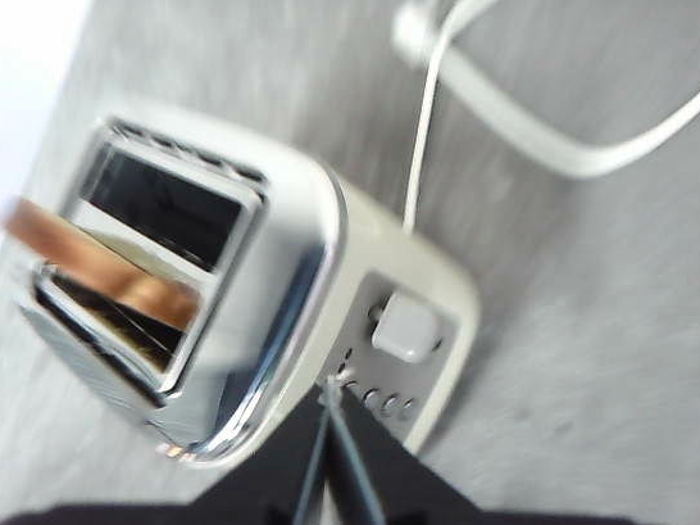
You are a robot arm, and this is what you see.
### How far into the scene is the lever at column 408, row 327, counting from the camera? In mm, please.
about 250 millimeters

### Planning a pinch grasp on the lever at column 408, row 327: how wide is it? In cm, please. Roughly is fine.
about 3 centimeters

